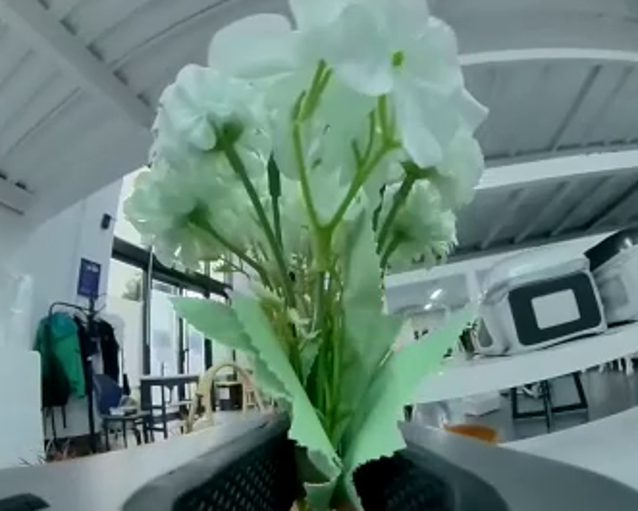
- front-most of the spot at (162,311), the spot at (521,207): the spot at (521,207)
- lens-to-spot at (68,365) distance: 7.3 ft
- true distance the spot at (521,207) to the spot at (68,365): 11.9 ft
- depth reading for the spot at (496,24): 4.6 ft
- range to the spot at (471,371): 1.7 ft
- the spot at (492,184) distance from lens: 2.0 ft
